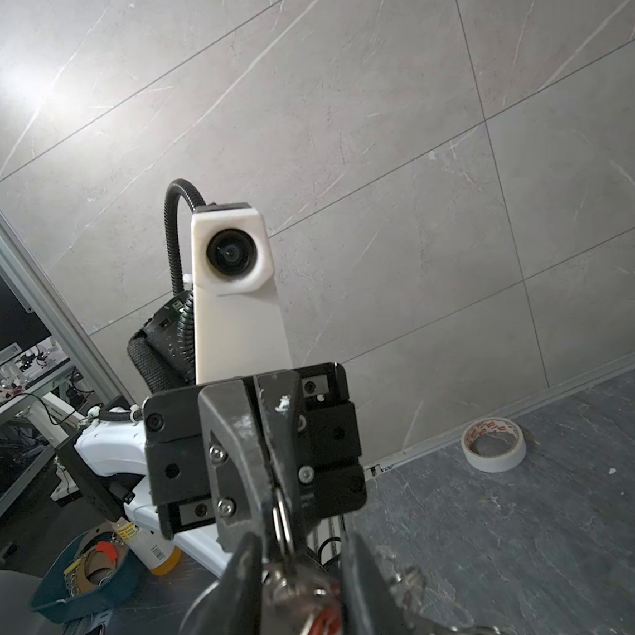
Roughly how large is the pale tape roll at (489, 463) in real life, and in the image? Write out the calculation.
Actual span ≈ 8.9 cm
Edge pixels: (486, 418), (500, 471)
Apparent span = √((500 - 486)² + (471 - 418)²) = 55 px
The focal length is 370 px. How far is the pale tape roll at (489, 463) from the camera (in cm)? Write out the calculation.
Depth = focal length × actual span / apparent span = 370 × 8.9 / 55 = 59.9 cm
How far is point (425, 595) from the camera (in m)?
0.480
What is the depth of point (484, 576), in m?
0.464
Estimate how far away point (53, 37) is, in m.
0.521
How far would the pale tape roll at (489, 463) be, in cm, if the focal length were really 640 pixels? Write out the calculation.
Depth = focal length × actual span / apparent span = 640 × 8.9 / 55 = 103.6 cm
